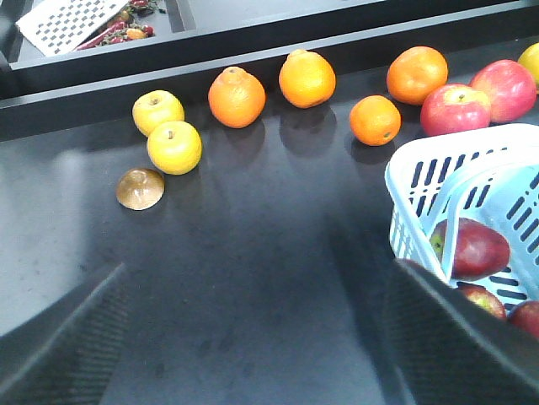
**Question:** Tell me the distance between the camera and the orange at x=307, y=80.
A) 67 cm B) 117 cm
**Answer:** A

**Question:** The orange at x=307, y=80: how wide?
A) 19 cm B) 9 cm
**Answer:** B

